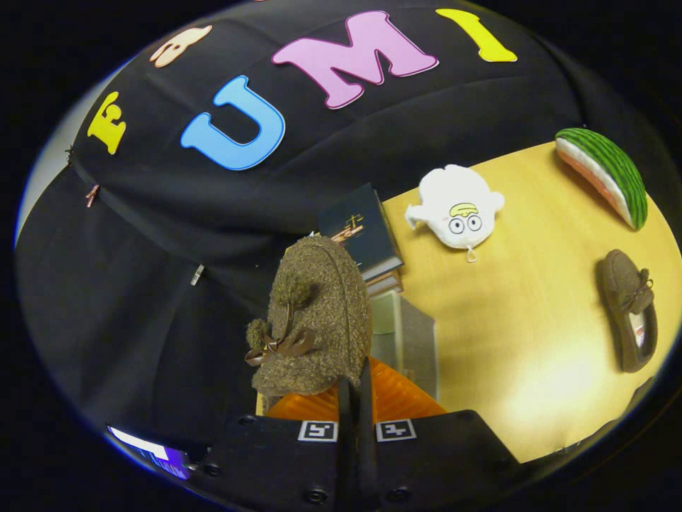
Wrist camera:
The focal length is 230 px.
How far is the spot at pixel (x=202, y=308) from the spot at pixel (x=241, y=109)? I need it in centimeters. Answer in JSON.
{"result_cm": 93.6}
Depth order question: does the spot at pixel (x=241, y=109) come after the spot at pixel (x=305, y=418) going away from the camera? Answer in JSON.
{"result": true}
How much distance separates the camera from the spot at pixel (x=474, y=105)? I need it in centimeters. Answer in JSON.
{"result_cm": 46.9}
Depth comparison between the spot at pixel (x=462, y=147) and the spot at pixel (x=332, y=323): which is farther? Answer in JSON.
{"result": "spot at pixel (x=462, y=147)"}
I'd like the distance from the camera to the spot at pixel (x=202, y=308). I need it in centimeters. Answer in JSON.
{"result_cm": 92.2}
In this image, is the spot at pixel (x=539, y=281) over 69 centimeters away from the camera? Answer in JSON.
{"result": false}
